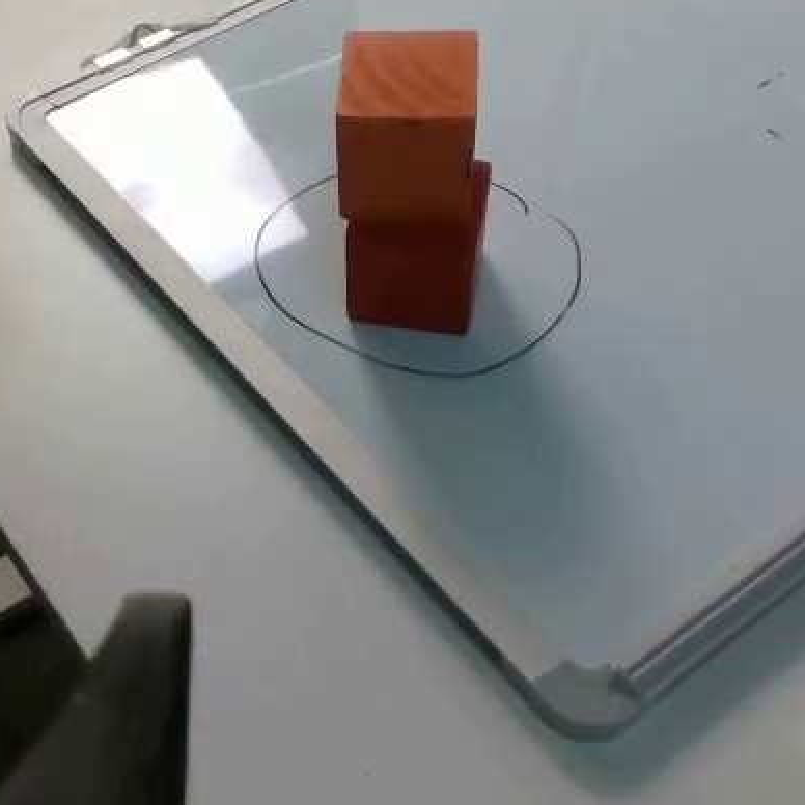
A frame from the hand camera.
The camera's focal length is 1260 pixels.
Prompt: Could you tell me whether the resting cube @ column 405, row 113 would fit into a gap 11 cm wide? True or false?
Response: true

